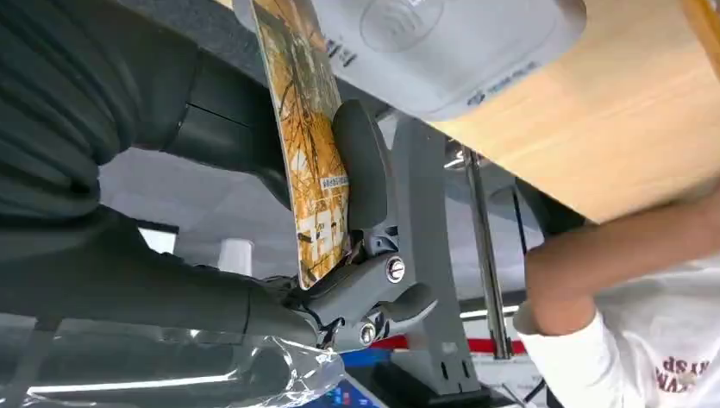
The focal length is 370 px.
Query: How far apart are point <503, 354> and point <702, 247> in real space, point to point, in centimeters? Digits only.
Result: 115.4
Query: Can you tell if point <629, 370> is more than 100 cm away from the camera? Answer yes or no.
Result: no
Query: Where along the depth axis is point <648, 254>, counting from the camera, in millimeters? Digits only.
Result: 398
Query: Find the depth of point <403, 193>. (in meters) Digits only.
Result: 1.332
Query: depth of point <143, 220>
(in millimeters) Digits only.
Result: 2416
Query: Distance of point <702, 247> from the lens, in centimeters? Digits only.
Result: 36.2
